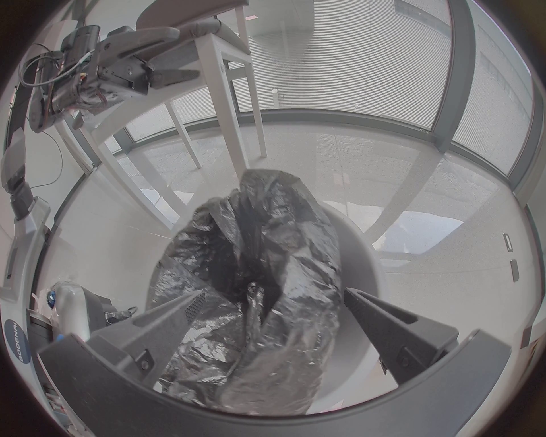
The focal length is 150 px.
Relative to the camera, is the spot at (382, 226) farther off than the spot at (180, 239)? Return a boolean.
True
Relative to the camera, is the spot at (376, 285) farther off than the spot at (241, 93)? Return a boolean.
False
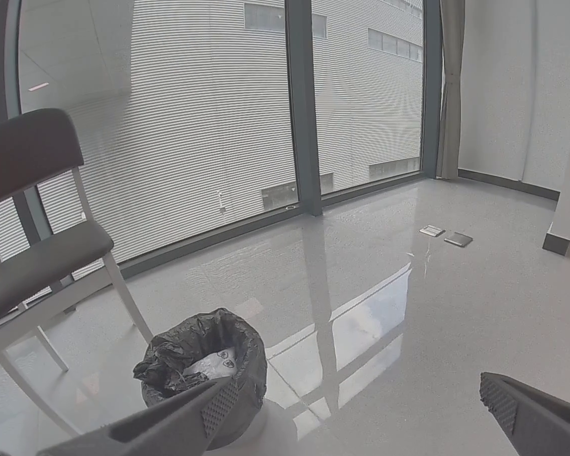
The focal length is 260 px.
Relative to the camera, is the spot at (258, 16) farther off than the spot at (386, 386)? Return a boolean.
True
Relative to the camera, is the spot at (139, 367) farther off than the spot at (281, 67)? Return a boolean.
False
